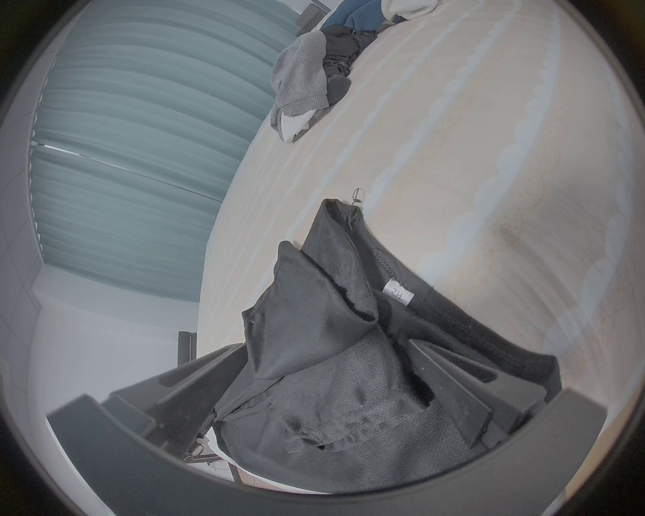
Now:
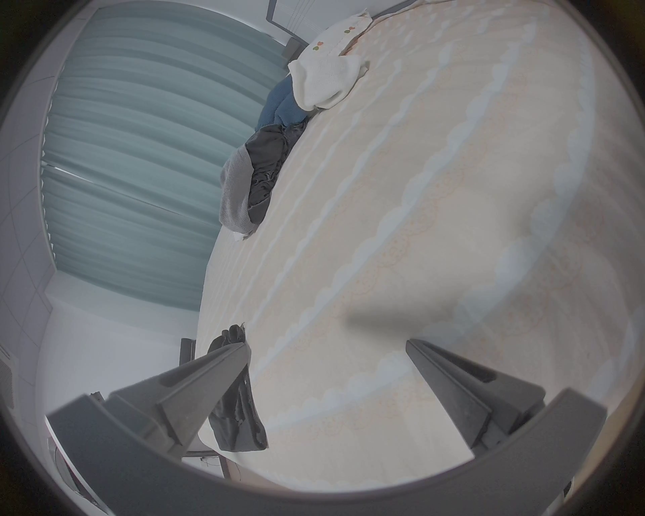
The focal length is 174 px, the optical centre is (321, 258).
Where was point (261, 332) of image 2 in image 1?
[451, 148]
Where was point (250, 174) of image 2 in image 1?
[322, 56]
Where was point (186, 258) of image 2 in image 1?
[185, 241]
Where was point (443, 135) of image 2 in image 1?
out of view
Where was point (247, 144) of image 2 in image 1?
[320, 31]
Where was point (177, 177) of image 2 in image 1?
[178, 145]
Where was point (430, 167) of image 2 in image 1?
out of view
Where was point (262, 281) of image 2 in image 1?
[401, 110]
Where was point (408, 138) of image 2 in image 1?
out of view
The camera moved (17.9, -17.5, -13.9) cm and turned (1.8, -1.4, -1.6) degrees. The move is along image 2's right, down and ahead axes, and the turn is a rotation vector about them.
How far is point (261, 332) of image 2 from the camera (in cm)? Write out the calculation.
In image 1: (451, 148)
Lens distortion: too large to triangulate
Depth ≈ 22.9 cm
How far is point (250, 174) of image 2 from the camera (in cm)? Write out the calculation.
In image 1: (322, 56)
Lens distortion: too large to triangulate
Depth ≈ 35.2 cm
